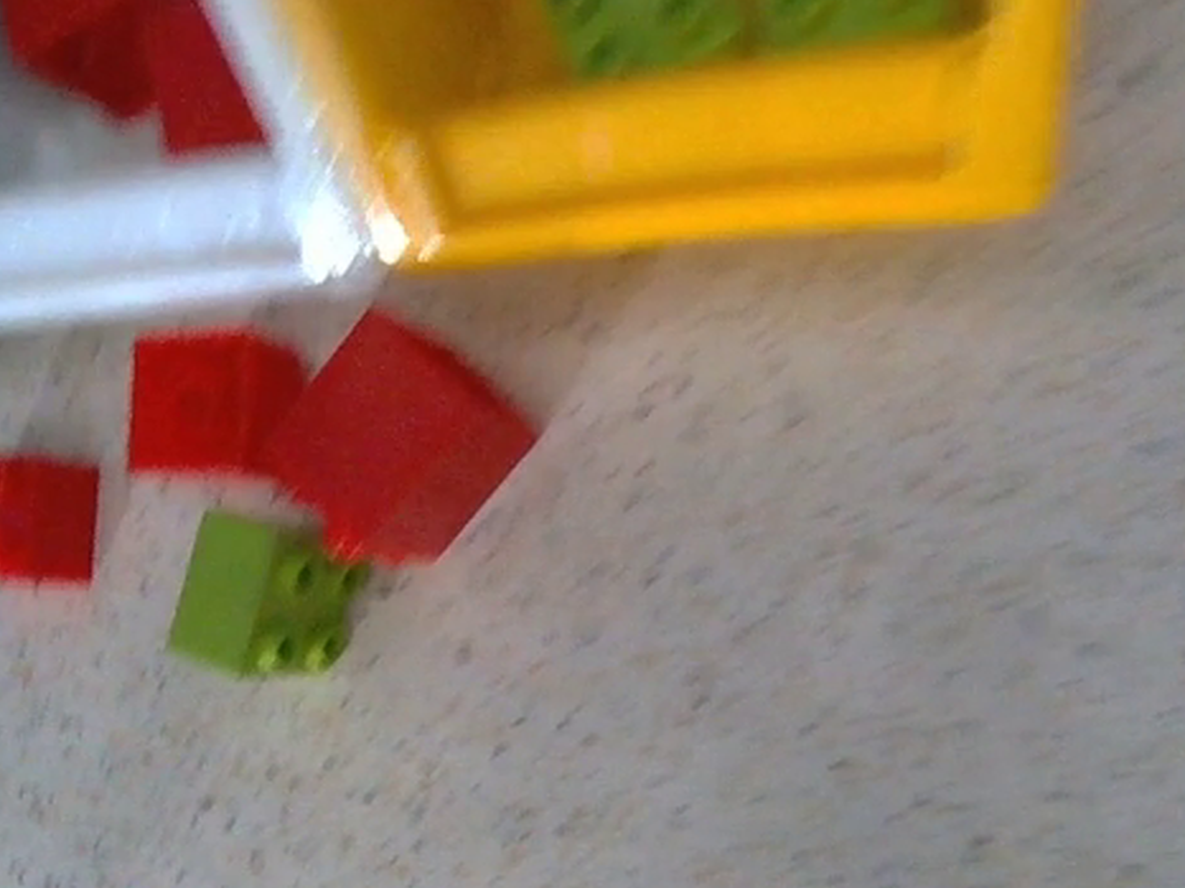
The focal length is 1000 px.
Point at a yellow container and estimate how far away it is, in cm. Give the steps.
Location: (479, 153)
Edges: (319, 117), (1059, 117)
Span in pixels = 1059 - 319 = 740 px
Real span ≈ 12.0 cm
Depth = focal length × real span / span in pixels = 1000 × 12.0 / 740 = 16.2 cm
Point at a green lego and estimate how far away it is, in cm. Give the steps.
Location: (263, 604)
Edges: (187, 579), (344, 623)
Span in pixels = √((344 - 187)² + (623 - 579)²) = 163 px
Real span ≈ 3.4 cm
Depth = focal length × real span / span in pixels = 1000 × 3.4 / 163 = 20.9 cm
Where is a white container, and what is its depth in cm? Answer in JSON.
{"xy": [3, 204], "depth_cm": 20.5}
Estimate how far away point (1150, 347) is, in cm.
17.9
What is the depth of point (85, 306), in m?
0.216
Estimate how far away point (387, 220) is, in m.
0.182
